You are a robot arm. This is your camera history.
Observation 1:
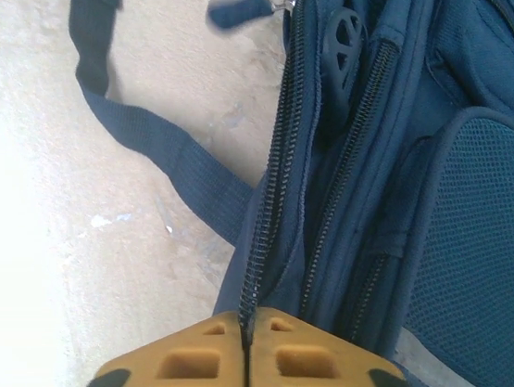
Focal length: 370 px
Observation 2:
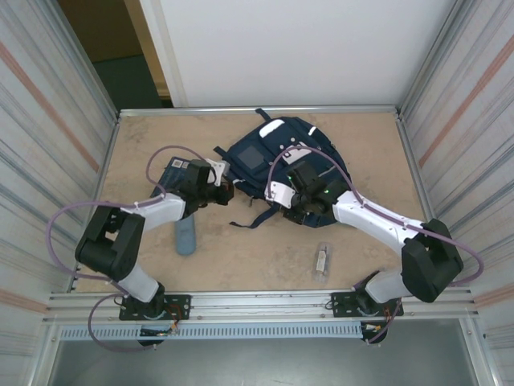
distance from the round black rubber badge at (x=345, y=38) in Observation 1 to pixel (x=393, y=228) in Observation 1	67 millimetres
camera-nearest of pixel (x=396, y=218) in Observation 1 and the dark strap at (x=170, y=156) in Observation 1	Pixel (x=396, y=218) in Observation 1
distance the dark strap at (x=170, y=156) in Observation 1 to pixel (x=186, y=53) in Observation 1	62 millimetres
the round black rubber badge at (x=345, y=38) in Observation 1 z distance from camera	123 millimetres
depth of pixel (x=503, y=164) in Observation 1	159 millimetres
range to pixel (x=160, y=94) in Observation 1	192 millimetres
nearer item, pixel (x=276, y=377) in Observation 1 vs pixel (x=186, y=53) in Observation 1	Pixel (x=276, y=377) in Observation 1
